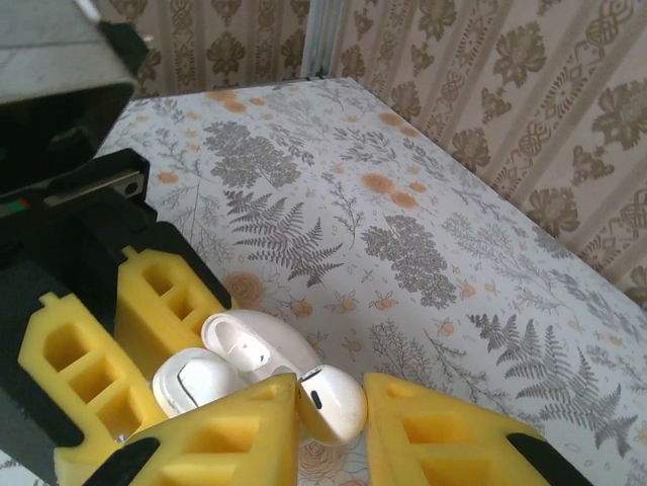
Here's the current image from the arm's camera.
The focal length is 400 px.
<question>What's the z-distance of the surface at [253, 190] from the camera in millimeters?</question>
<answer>452 millimeters</answer>
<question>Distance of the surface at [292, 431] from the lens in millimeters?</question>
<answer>77 millimeters</answer>
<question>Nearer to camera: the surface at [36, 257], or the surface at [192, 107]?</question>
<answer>the surface at [36, 257]</answer>
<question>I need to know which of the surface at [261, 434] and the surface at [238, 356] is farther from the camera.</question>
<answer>the surface at [238, 356]</answer>
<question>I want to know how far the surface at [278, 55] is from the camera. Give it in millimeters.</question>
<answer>720 millimeters</answer>
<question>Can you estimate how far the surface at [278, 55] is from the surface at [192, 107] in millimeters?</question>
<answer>247 millimeters</answer>
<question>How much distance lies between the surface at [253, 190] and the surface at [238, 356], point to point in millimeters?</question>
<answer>349 millimeters</answer>
